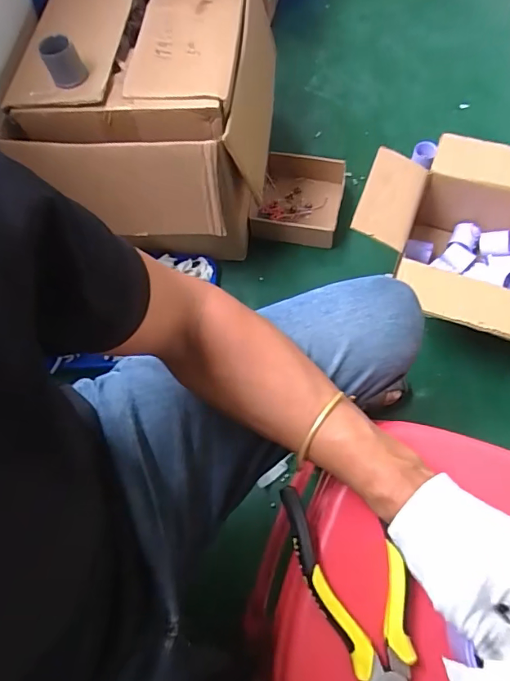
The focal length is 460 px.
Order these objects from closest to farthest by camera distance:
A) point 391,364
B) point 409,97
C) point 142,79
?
point 391,364 < point 142,79 < point 409,97

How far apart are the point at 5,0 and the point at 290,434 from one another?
1.141m

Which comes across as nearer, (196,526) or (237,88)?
(196,526)

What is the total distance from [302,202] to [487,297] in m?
0.477

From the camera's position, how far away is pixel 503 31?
112.0 cm

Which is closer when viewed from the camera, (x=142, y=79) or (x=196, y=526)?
(x=196, y=526)

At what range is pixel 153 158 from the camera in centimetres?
69.6

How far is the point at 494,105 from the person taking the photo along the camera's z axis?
105.9cm

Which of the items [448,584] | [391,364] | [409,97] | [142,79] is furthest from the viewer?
[409,97]

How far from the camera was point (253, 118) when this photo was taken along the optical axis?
73.0 cm

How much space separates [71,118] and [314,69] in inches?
33.34

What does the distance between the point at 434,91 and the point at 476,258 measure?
51.3cm

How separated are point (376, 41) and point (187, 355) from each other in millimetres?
1351

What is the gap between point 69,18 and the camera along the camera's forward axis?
96.7 cm

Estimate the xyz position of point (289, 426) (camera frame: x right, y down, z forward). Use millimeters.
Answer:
(27, 64, 352)

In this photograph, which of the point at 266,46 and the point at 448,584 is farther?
the point at 266,46

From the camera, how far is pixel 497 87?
105.9 cm

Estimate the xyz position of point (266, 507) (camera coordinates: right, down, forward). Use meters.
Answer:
(0.022, 0.290, 0.827)

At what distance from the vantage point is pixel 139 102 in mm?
676

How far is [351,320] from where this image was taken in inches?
15.77

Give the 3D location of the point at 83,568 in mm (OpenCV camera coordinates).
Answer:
(-112, 149, 319)

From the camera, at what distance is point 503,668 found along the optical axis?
25.6 cm

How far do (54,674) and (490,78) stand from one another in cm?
134.8
